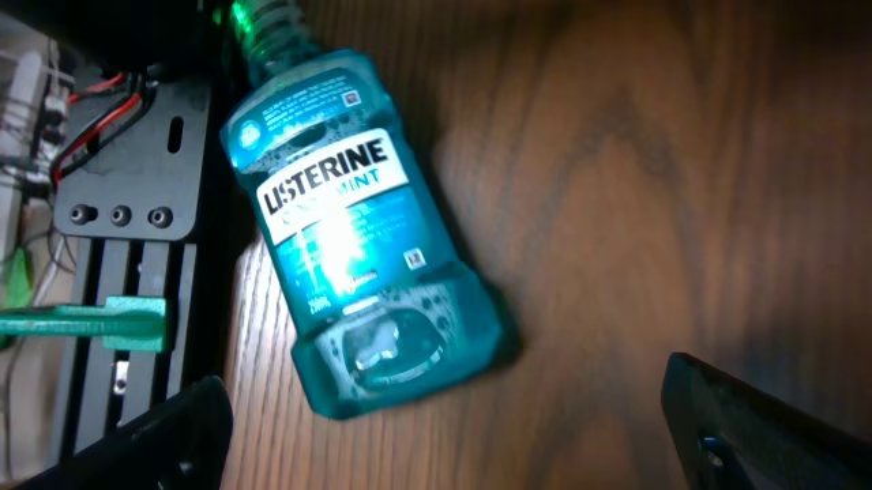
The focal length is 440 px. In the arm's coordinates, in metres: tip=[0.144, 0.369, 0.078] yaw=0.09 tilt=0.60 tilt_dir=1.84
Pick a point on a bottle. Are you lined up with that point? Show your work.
Bottle: pixel (401, 328)
Spot straight below the gripper: (453, 370)
Error right in the picture ≈ -0.018 m
Error up in the picture ≈ 0.015 m
Picture right, in the arm's axes = (cos(yaw), sin(yaw)) = (cos(0.09), sin(0.09)) = (0.996, 0.090)
Picture up, in the arm's axes = (-sin(yaw), cos(yaw)) = (-0.090, 0.996)
Move = error right × picture right + error up × picture up = -0.018 × (0.996, 0.090) + 0.015 × (-0.090, 0.996) = (-0.019, 0.013) m
New position = tip + move = (0.144, 0.369) + (-0.019, 0.013) = (0.125, 0.382) m
Length of the move = √((-0.019)² + 0.013²) = 0.023 m
Lined up (within 0.02 m)? 0.023 ≥ 0.02, so no
